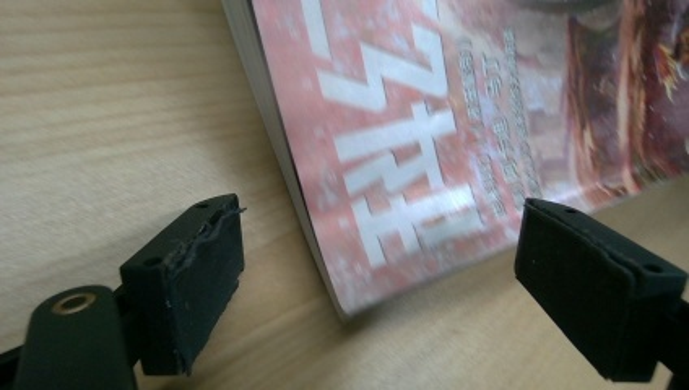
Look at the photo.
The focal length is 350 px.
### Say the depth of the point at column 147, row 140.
The depth is 105 mm.

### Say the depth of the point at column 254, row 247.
The depth is 106 mm.

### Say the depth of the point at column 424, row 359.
The depth is 115 mm.

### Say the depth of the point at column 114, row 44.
The depth is 112 mm.

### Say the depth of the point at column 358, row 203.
The depth is 119 mm.

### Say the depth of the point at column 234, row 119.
The depth is 120 mm.

